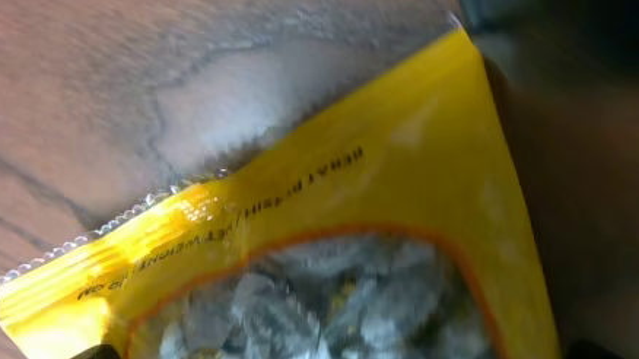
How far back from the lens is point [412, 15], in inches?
Around 3.4 inches.

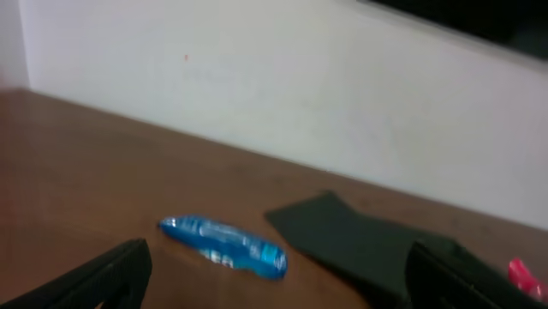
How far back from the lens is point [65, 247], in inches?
Around 13.1 inches.

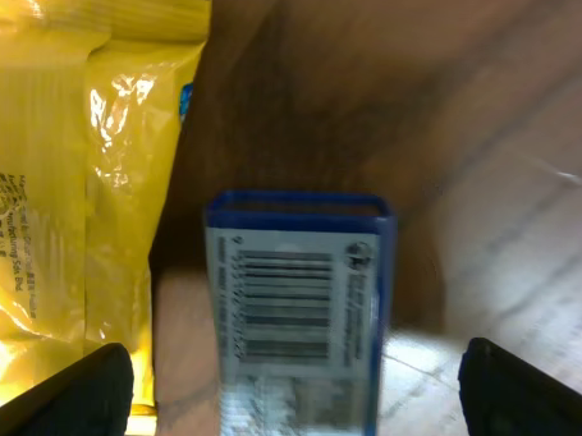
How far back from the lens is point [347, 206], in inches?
Around 3.5 inches.

